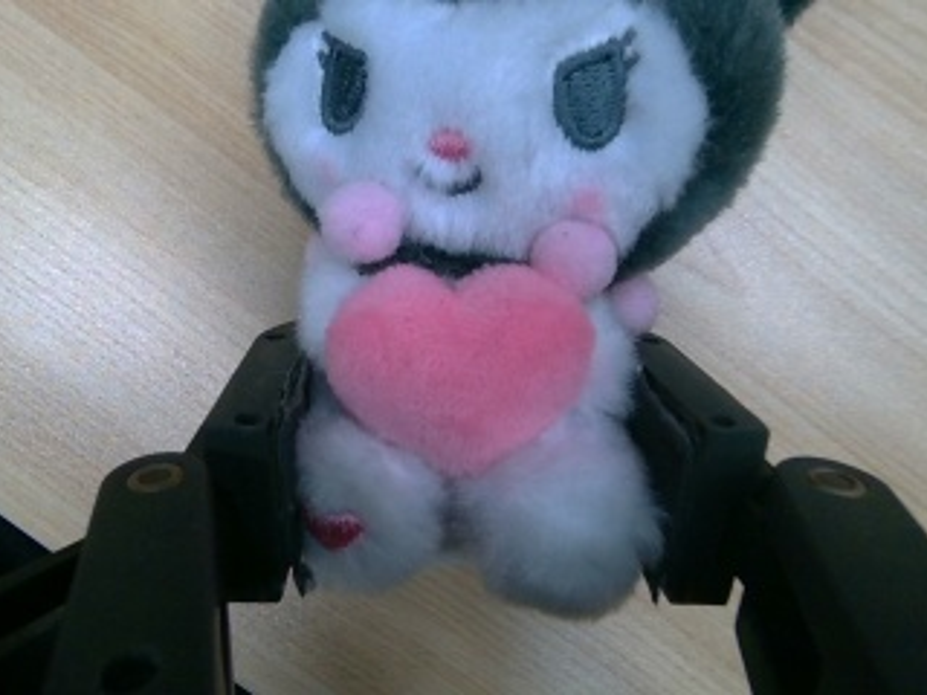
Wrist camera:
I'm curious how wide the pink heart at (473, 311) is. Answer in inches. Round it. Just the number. 1
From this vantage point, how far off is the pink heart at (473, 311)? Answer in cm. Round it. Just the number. 6
